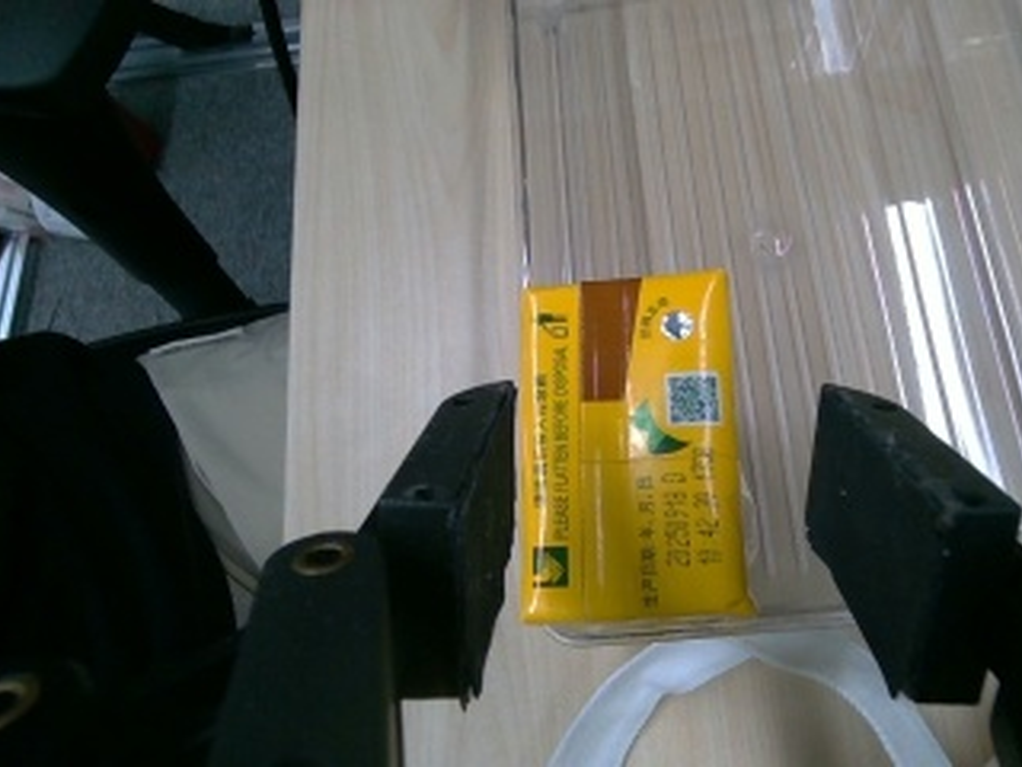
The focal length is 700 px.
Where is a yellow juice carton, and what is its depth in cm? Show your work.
Pixel: (633, 528)
Opposite edges: (620, 283), (637, 618)
Span in the image = √((637 - 620)² + (618 - 283)²) = 335 px
Actual span ≈ 6.1 cm
Distance from the camera = focal length · actual span / span in the image = 700 · 6.1 / 335 = 12.7 cm
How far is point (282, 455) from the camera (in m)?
0.344
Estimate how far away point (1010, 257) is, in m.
0.244
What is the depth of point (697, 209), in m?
0.264
